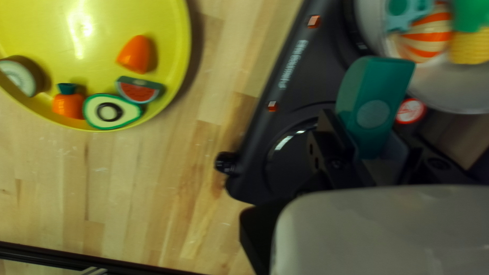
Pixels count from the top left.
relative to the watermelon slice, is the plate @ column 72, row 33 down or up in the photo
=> up
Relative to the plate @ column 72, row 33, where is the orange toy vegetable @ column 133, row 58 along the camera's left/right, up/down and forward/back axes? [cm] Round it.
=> right by 8 cm, then down by 3 cm, then back by 1 cm
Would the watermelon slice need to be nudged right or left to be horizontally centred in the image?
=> right
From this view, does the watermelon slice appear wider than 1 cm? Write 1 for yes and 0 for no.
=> 1
